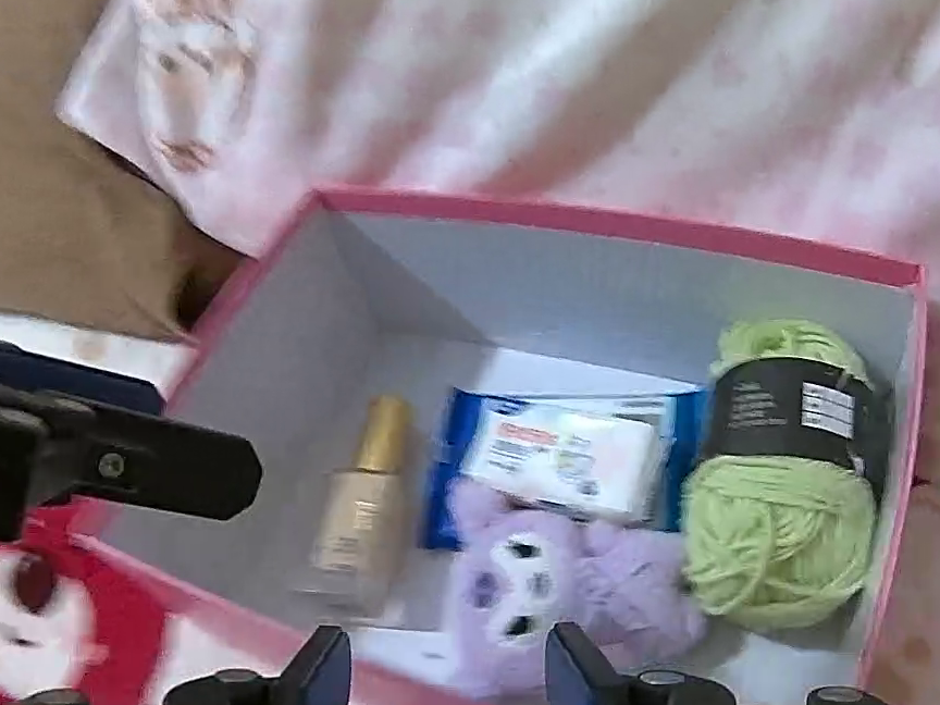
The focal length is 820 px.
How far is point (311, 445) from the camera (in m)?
0.43
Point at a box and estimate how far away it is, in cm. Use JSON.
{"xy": [415, 296], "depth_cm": 42.3}
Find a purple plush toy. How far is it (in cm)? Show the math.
Pixel: (530, 571)
Endpoints: (451, 586), (685, 594)
Apparent span = √((685 − 451)² + (594 − 586)²) = 234 px
Actual span ≈ 9.6 cm
Depth = focal length × actual span / apparent span = 820 × 9.6 / 234 = 33.6 cm
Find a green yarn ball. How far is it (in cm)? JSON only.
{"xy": [778, 532], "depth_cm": 26.6}
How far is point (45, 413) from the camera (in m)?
0.13
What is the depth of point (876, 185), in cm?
27.4
